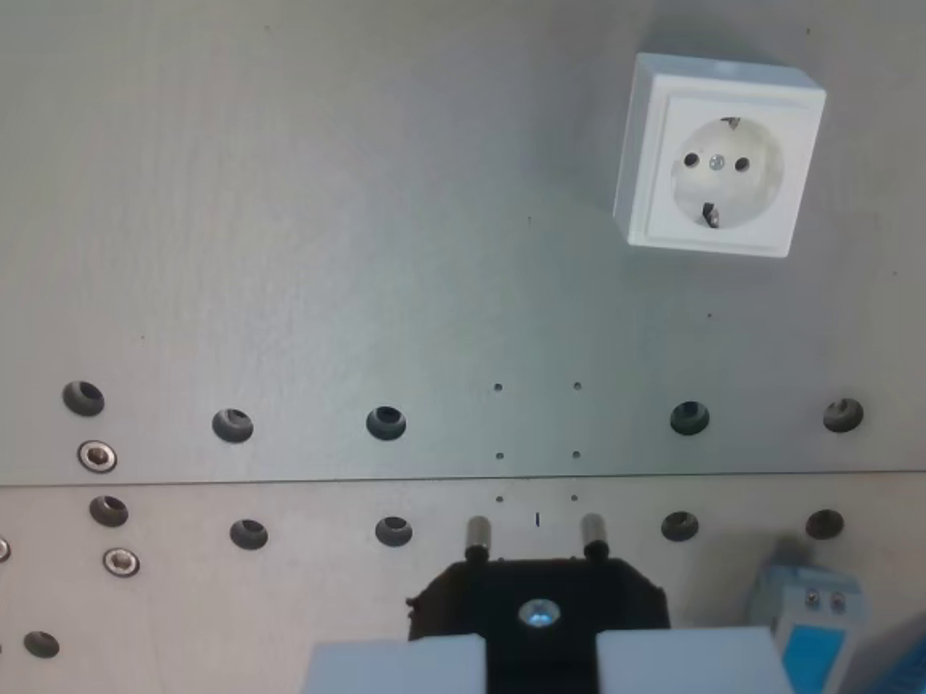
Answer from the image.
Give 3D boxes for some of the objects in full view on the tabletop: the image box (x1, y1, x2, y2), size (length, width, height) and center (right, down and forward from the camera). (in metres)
white power socket: [615, 53, 825, 257], [0.062, 0.062, 0.053], [0.092, -0.074, 0.364] m

